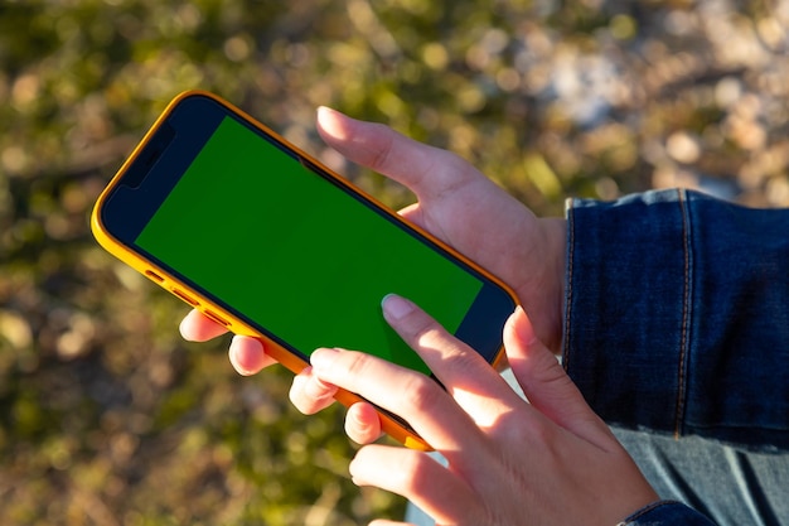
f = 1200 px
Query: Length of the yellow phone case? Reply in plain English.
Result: Tip to tip, the yellow phone case measures about 0.150 meters.
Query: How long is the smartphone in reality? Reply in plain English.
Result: Tip to tip, the smartphone measures about 0.153 meters.
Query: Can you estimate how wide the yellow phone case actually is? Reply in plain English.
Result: The width of the yellow phone case is 0.066 meters.
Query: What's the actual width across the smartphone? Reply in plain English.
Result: A grasp on the smartphone requires a jaw opening of about 0.067 meters.
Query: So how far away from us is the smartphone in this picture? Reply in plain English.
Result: The distance from the camera to the smartphone is 0.440 meters.
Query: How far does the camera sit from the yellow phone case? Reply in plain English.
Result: The distance between the lens and the yellow phone case is 0.423 meters.
